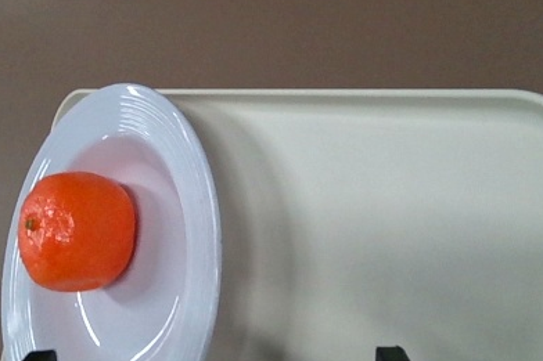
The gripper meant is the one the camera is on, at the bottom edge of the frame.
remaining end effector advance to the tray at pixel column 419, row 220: 58 millimetres.
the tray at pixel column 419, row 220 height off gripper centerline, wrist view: Up 29 millimetres.
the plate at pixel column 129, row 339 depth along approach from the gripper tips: 163 millimetres.
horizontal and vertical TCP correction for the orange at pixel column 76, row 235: Left 88 millimetres and up 1 millimetre.
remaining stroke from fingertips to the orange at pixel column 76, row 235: 141 millimetres.
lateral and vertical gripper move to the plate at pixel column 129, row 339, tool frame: The gripper should go 65 millimetres left and 71 millimetres down.
